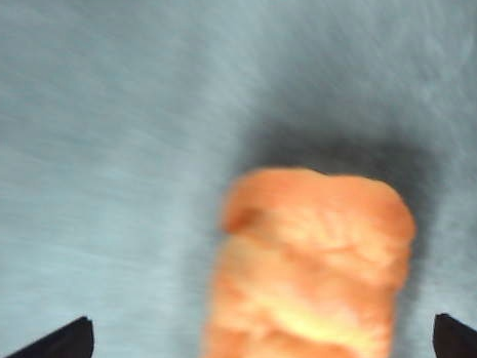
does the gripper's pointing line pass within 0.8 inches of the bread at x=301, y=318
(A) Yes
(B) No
(A)
